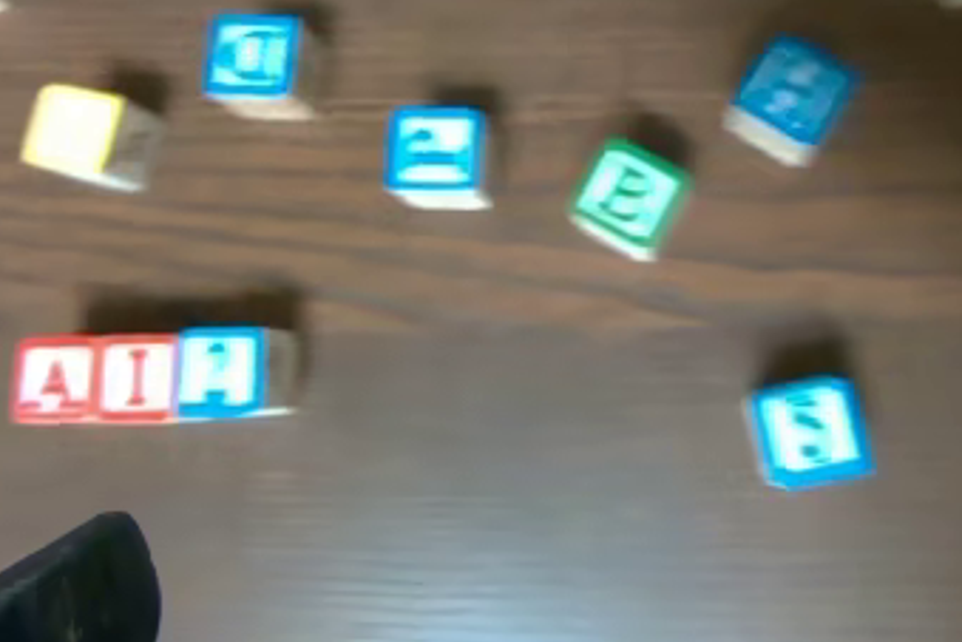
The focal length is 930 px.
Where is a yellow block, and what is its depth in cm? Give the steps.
Position in the image: (78, 115)
Opposite edges: (62, 170), (84, 88)
Size in the image = sqrt((84 - 62)**2 + (170 - 88)**2) = 85 px
Physical size ~ 3.1 cm
Depth = focal length * physical size / size in the image = 930 * 3.1 / 85 = 33.9 cm
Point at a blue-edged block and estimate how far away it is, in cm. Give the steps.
Position in the image: (810, 433)
Opposite edges: (799, 380), (819, 483)
Size in the image = sqrt((819 - 799)**2 + (483 - 380)**2) = 105 px
Physical size ~ 3.3 cm
Depth = focal length * physical size / size in the image = 930 * 3.3 / 105 = 29.2 cm
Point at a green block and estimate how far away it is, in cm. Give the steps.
Position in the image: (634, 188)
Opposite edges: (606, 243), (651, 154)
Size in the image = sqrt((651 - 606)**2 + (243 - 154)**2) = 100 px
Physical size ~ 3.4 cm
Depth = focal length * physical size / size in the image = 930 * 3.4 / 100 = 31.6 cm
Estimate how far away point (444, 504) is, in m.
0.329
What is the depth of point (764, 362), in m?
0.328
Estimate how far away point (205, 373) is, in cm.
31.4
